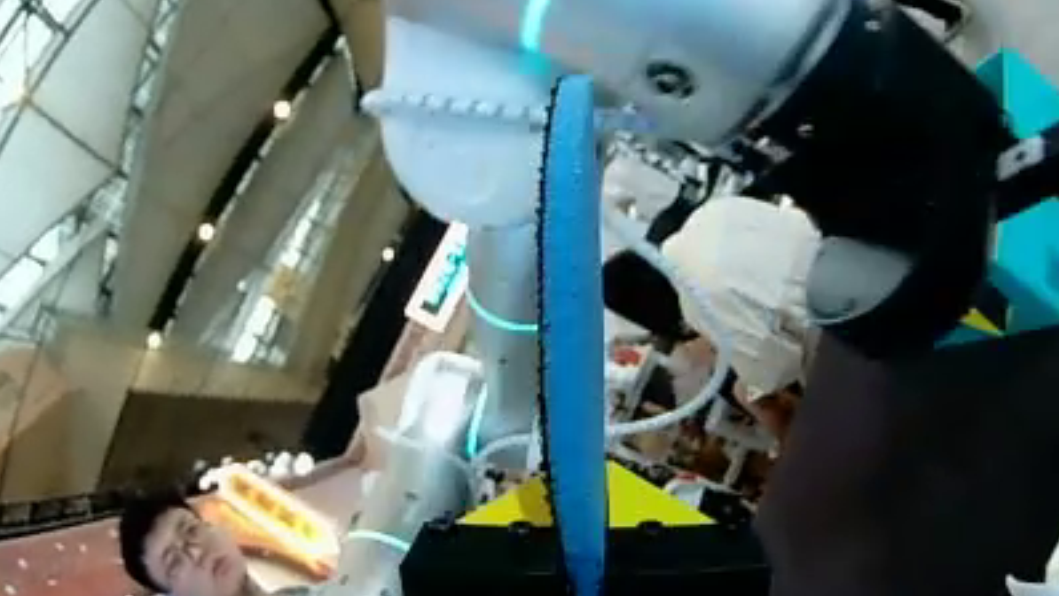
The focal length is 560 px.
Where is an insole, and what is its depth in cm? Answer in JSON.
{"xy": [570, 379], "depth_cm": 8.6}
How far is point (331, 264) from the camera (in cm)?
645.4
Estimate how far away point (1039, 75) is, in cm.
49.4
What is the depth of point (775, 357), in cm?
123.2
